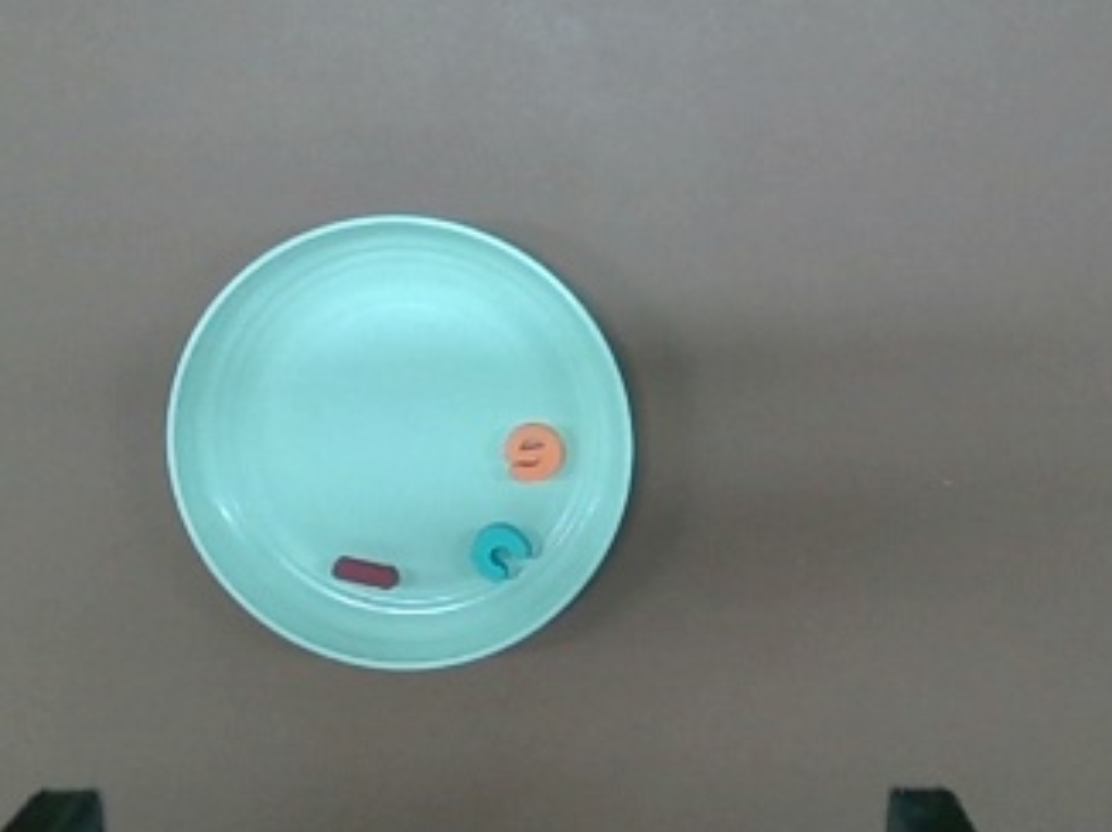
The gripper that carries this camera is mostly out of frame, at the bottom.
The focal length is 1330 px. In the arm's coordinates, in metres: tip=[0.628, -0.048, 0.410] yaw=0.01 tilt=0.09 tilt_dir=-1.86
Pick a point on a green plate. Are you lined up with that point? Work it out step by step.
Green plate: at (356, 380)
Where the gripper would land: (584, 305)
Gap right in the picture ≈ -0.100 m
Gap up in the picture ≈ -0.035 m
Picture right, in the arm's axes = (cos(yaw), sin(yaw)) = (cos(0.01), sin(0.01)) = (1.000, 0.010)
Picture up, in the arm's axes = (-sin(yaw), cos(yaw)) = (-0.010, 1.000)
Move = gap right × picture right + gap up × picture up = -0.100 × (1.000, 0.010) + (-0.035) × (-0.010, 1.000) = (-0.100, -0.036) m
Target = tip + move = (0.628, -0.048) + (-0.100, -0.036) = (0.528, -0.084) m
Length of the move = √((-0.100)² + (-0.036)²) = 0.106 m
Lined up (within 0.02 m)? 0.106 ≥ 0.02, so no
